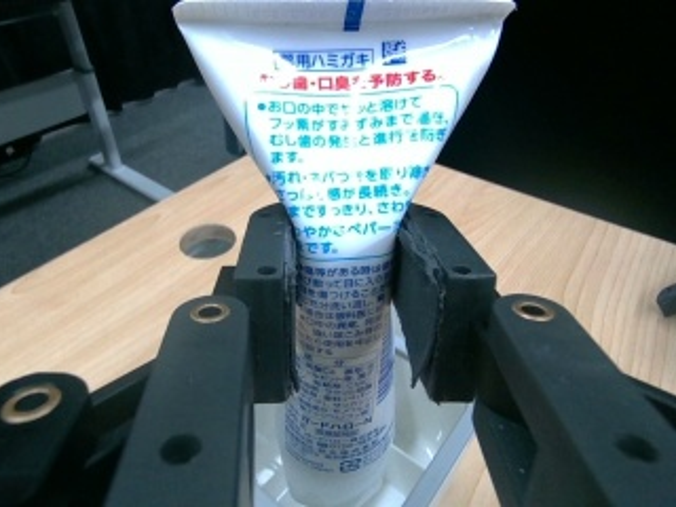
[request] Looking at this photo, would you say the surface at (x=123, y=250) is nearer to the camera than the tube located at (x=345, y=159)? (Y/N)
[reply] N
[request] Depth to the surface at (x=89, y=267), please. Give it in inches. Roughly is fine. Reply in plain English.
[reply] The camera is separated from the surface at (x=89, y=267) by 15 in.
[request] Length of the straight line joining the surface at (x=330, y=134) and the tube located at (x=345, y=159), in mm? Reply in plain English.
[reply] Going straight from the surface at (x=330, y=134) to the tube located at (x=345, y=159) covers 6 mm.
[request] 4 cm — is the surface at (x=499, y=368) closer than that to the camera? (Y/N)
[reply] N
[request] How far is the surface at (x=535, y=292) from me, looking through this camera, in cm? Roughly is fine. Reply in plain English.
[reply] The depth of the surface at (x=535, y=292) is 37 cm.
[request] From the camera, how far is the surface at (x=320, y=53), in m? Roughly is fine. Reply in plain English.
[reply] Relative to the camera, the surface at (x=320, y=53) sits at a depth of 0.09 m.
